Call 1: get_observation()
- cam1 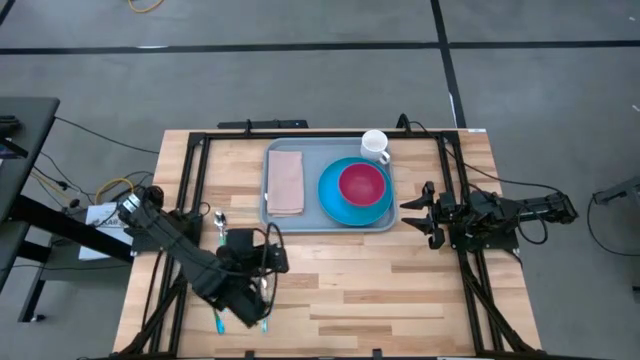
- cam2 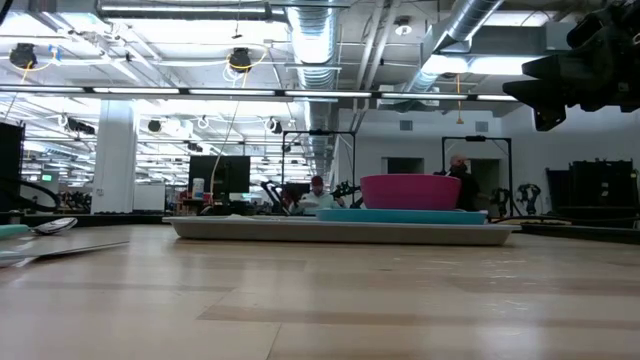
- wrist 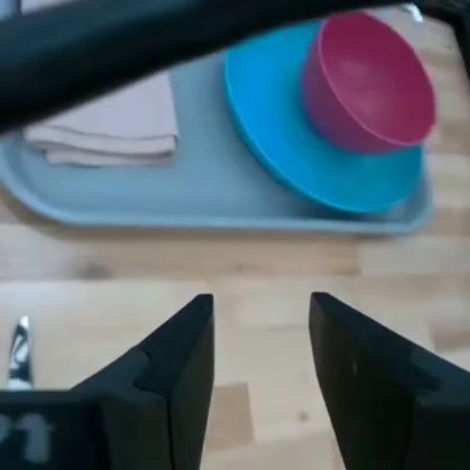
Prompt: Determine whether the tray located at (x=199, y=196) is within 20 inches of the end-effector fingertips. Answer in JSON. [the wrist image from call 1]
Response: {"answer": true}

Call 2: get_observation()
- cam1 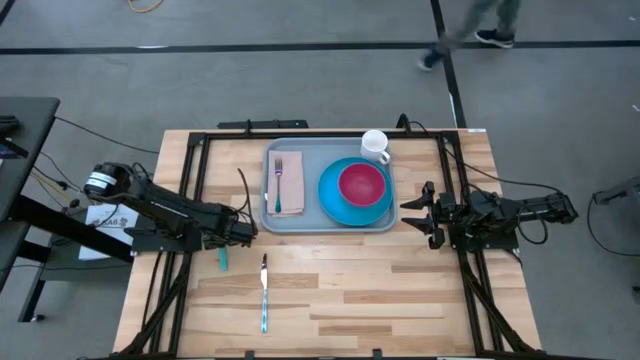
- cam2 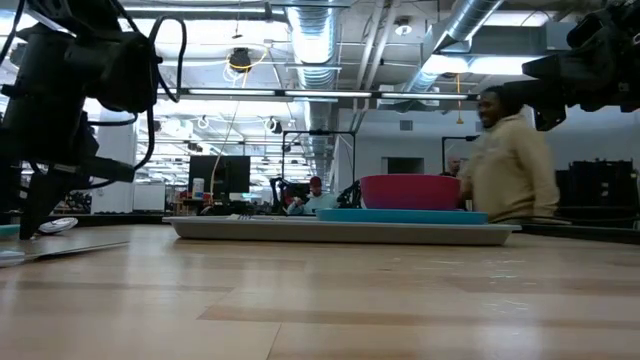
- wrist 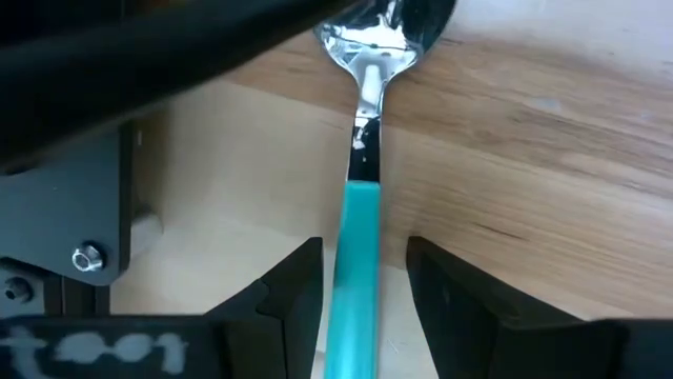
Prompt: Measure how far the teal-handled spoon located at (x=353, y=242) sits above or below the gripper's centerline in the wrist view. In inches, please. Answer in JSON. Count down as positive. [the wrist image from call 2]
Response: {"down_in": -0.1}

